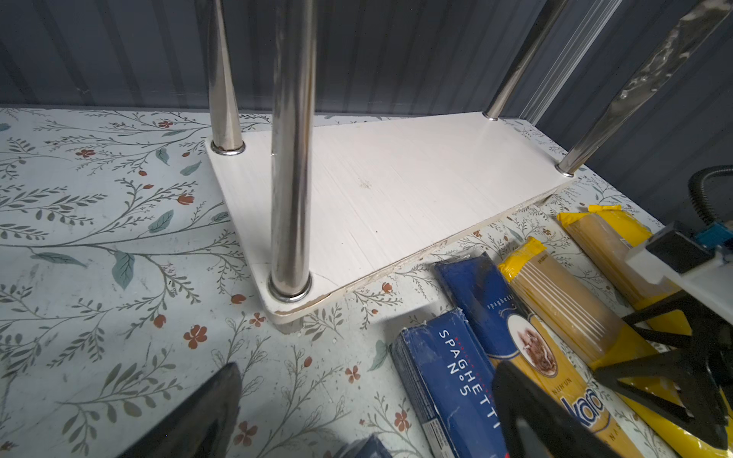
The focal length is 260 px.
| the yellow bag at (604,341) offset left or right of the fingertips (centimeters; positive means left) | -25.0 |
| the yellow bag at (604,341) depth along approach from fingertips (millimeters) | 125 |
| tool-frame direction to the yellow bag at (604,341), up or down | down |
